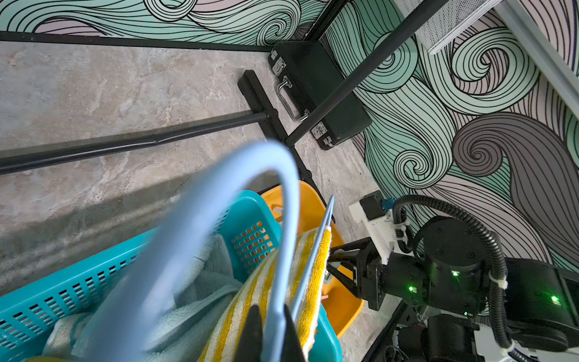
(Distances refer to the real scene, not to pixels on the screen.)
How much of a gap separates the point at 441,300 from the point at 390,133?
54.1 centimetres

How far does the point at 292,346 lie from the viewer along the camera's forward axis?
72mm

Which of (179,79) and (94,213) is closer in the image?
(94,213)

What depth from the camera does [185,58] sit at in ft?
1.71

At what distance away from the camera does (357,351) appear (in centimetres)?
49.4

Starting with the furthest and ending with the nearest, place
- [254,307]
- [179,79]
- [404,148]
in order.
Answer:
[404,148] → [179,79] → [254,307]

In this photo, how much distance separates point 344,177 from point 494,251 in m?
0.44

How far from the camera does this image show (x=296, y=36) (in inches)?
31.40

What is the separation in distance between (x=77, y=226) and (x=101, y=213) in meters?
0.03

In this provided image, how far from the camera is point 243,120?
51.5cm

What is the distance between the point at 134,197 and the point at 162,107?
174 millimetres

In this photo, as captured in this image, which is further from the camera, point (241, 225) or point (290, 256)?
point (241, 225)

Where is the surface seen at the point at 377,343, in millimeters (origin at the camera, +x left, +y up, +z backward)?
(-175, -304, -527)

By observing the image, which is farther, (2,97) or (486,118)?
(486,118)

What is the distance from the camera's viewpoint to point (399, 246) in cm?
34.6

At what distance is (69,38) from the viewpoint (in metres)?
0.40

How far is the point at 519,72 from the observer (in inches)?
21.92

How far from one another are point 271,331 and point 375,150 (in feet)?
2.60

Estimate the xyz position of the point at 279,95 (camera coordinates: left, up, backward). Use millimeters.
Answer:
(30, 214, -657)

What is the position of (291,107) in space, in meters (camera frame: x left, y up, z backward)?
(-0.002, 0.187, -0.666)

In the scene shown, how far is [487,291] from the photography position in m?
0.27

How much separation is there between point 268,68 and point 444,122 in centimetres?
48.1

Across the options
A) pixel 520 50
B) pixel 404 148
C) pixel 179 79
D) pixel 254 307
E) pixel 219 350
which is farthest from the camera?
pixel 404 148
